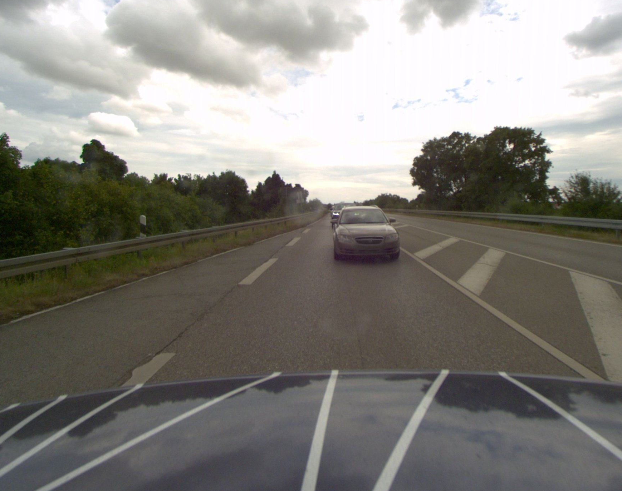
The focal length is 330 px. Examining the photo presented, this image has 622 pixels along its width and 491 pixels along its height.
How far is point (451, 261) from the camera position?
882 cm

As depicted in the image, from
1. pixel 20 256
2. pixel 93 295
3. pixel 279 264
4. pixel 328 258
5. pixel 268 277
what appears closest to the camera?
pixel 93 295

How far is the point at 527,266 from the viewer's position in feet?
25.4

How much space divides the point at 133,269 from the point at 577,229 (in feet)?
58.5

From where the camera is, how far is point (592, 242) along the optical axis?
11.0 metres

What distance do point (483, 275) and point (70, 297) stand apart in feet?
27.0

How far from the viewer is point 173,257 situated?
9.79 metres

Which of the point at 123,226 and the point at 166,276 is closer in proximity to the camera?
the point at 166,276

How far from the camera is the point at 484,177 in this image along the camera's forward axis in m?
27.8

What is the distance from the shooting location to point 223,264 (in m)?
9.46

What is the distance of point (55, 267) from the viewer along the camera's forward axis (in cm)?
668

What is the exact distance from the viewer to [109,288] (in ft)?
23.1

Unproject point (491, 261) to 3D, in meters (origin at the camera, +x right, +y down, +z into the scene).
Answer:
(4.85, 0.41, 8.43)

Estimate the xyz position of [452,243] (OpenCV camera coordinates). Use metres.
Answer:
(5.54, -0.10, 12.27)

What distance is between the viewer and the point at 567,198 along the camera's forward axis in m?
14.9

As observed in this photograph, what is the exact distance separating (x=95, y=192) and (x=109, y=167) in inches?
352

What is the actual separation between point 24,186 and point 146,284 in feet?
44.7

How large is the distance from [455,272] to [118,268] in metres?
7.90

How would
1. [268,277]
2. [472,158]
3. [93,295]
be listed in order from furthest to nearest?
[472,158], [268,277], [93,295]

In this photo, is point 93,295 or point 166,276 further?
point 166,276

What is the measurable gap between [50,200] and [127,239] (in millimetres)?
4482

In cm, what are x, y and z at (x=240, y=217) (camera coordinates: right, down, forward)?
(-1234, -516, 5914)

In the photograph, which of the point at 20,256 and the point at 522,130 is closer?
the point at 20,256
